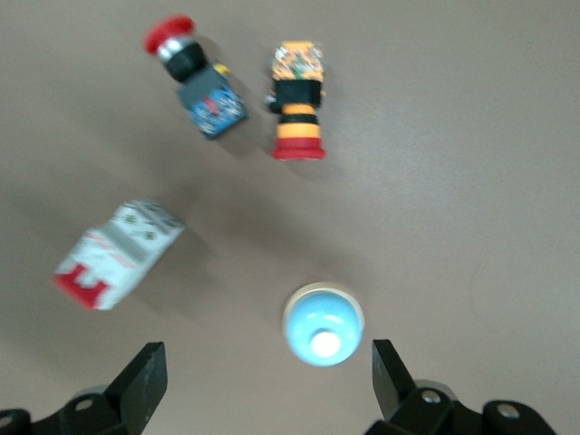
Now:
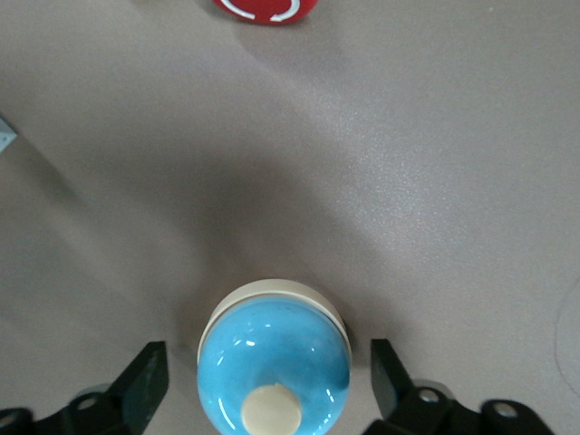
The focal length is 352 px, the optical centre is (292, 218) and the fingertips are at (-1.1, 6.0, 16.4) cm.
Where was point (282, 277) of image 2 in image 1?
[324, 280]
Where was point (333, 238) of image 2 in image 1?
[346, 259]
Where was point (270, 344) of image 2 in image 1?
[322, 314]
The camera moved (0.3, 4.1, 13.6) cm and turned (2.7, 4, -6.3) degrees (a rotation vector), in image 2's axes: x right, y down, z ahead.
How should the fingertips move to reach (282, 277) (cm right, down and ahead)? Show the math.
Match in image 1: (324, 280)
Lens distortion: small
With the camera's turn undone = (324, 280) rotated by (-2.7, -4, 6.3) degrees = (292, 299)
Disparity in y = 299 - 277 = 22 px
Pixels from centre = 299 - 218 = 81 px
Depth = (focal length * move down - pixels from centre * move ahead) / disparity = (352 * 4.1 - 81 * 13.6) / 22 = (1443.2 - 1101.6) / 22 = 341.6 / 22 = 15.5 cm
Right of the camera = (x - centre x) * depth / focal length = (282 - 292) * 15.5 / 352 = -0.4 cm
Down from the camera = (y - centre y) * depth / focal length = (277 - 218) * 15.5 / 352 = 2.6 cm
From the fingertips = (right, down, depth) - fingertips = (-0.4, 2.6, 15.5) - (-1.1, 6.0, 16.4) = (0.7, -3.4, -0.9) cm
Between the fingers? no
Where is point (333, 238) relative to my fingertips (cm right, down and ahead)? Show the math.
Match in image 1: (346, 259)
Lens distortion: small
With the camera's turn undone = (346, 259) rotated by (-2.7, -4, 6.3) degrees = (316, 280)
Disparity in y = 280 - 238 = 42 px
Pixels from centre = 280 - 218 = 62 px
Depth = (focal length * move down - pixels from centre * move ahead) / disparity = (352 * 4.1 - 62 * 13.6) / 42 = (1443.2 - 843.2) / 42 = 600 / 42 = 14.3 cm
Right of the camera = (x - centre x) * depth / focal length = (333 - 292) * 14.3 / 352 = 1.7 cm
Down from the camera = (y - centre y) * depth / focal length = (238 - 218) * 14.3 / 352 = 0.8 cm
From the fingertips = (right, down, depth) - fingertips = (1.7, 0.8, 14.3) - (-1.1, 6.0, 16.4) = (2.8, -5.2, -2.1) cm
Between the fingers? no
